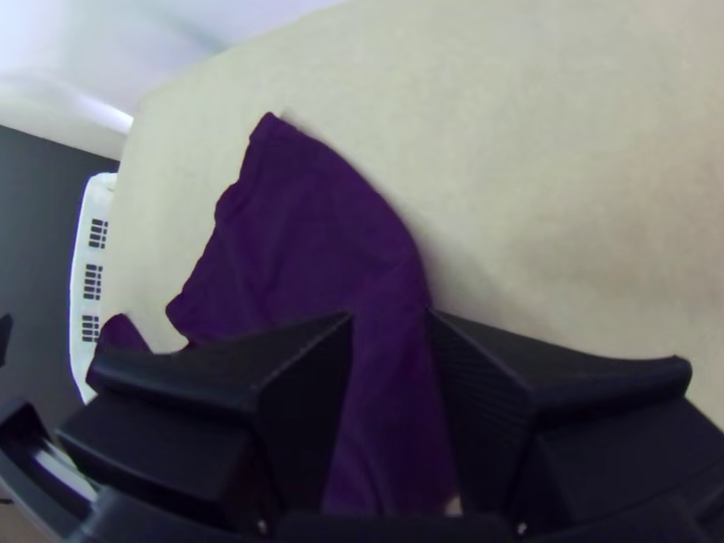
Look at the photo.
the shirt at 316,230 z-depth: 19.0 cm
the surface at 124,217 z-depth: 41.4 cm
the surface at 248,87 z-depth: 25.5 cm
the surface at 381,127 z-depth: 17.7 cm
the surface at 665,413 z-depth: 3.4 cm
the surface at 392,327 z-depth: 15.2 cm
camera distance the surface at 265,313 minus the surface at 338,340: 12.3 cm
